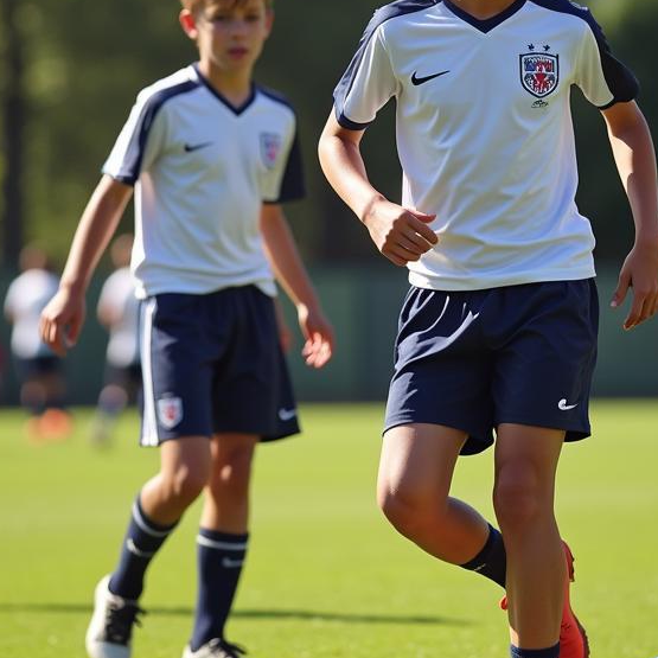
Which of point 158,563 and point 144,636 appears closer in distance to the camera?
point 144,636

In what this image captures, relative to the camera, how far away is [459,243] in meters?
9.63

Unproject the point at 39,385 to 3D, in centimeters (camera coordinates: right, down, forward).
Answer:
(-373, 73, 4792)

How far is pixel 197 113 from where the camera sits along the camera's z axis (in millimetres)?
12953

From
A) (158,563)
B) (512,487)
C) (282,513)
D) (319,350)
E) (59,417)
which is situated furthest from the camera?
(59,417)

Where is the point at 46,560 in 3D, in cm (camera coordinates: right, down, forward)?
(-154, 126, 2027)

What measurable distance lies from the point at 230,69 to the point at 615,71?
10.9 feet

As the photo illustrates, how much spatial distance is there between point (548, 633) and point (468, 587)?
8217 mm

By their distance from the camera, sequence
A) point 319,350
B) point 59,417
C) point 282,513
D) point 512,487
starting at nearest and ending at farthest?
point 512,487, point 319,350, point 282,513, point 59,417

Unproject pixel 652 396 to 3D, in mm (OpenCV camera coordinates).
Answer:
(6848, 1430, 78558)

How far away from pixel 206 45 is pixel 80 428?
40673 mm

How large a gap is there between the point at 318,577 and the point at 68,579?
4.11ft

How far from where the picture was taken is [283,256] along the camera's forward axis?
13.3 meters

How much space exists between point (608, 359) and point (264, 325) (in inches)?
2547

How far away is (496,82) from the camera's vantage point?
9.59m

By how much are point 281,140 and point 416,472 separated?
4.12m

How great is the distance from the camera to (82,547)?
21673 mm

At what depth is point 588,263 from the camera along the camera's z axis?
385 inches

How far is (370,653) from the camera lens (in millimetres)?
13270

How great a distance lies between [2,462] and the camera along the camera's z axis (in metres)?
37.8

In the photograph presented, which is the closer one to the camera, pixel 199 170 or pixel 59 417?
pixel 199 170

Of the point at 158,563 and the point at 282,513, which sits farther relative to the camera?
the point at 282,513

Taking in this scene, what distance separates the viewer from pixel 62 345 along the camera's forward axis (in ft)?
38.5
